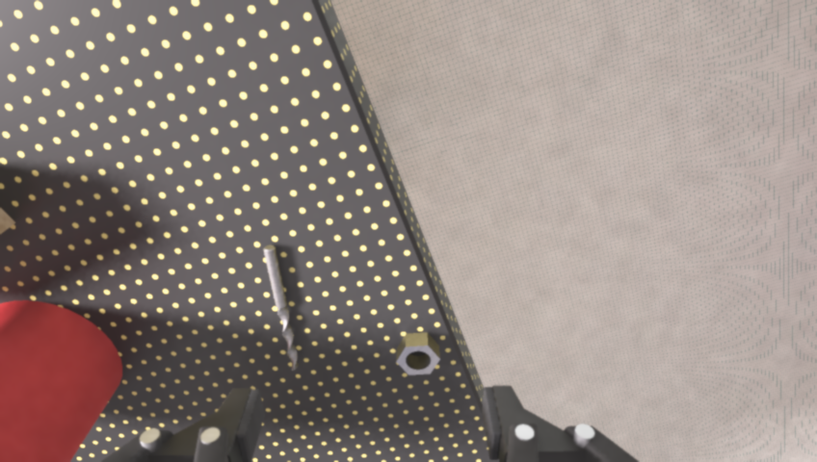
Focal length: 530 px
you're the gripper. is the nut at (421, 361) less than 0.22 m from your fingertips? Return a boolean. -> true
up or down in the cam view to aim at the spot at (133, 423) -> Direction: down.
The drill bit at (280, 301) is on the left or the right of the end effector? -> Left, no doubt.
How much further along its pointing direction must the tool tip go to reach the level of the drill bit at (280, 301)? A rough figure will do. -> 0.10 m or so.
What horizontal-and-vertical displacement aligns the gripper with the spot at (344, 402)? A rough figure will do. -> Adjust 0.02 m left and 0.11 m down.
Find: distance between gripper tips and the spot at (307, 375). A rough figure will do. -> Distance is 0.15 m.
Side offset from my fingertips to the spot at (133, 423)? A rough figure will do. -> Something like 0.15 m left.
